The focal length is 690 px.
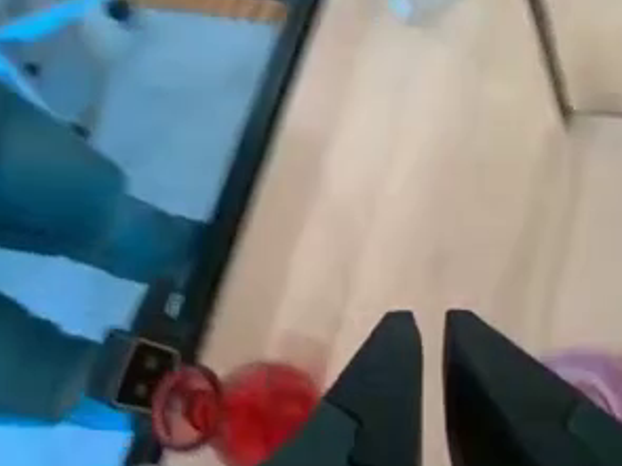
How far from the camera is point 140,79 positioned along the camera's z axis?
5.009 feet

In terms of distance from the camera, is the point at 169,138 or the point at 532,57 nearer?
the point at 532,57

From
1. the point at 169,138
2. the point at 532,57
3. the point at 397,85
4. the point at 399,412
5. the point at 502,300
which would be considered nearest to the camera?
the point at 399,412

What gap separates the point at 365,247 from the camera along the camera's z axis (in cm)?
43.4

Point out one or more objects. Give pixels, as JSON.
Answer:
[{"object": "pink vase", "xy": [618, 393]}]

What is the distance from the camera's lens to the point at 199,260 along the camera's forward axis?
49.2 cm

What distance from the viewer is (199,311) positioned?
476 millimetres

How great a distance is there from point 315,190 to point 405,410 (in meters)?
0.40

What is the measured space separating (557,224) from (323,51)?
0.23m

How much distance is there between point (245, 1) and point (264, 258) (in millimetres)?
1118

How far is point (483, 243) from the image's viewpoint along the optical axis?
39.7cm

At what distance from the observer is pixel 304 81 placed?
1.651ft

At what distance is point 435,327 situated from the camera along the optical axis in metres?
0.10

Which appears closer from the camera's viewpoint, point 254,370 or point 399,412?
point 399,412

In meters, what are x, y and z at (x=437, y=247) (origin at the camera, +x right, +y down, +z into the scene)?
(0.077, 0.009, 0.411)

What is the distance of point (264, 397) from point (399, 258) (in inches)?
4.61

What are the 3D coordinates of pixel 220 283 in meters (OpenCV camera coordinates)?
(-0.062, 0.035, 0.480)

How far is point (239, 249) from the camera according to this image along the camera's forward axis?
1.581ft
